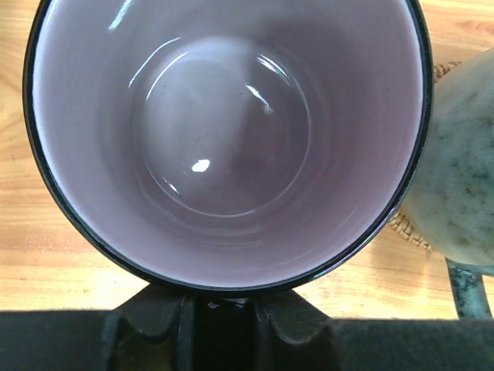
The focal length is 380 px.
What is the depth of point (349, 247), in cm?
8.8
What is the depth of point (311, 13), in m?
0.108
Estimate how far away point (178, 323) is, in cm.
7.1
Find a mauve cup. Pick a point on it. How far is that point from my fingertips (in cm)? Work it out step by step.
Where the fingertips would meet: at (224, 252), depth ~ 14.9 cm
Mauve cup: at (227, 120), depth ~ 13.8 cm
Ahead = object depth - fingertip depth = 13.8 - 14.9 = -1.1 cm
Right of the fingertips ~ 0.1 cm
Down from the fingertips ~ -5.0 cm
Distance = sqrt(ahead**2 + right**2 + down**2) = sqrt((-1.1)**2 + 0.1**2 + (-5.0)**2) = 5.1 cm
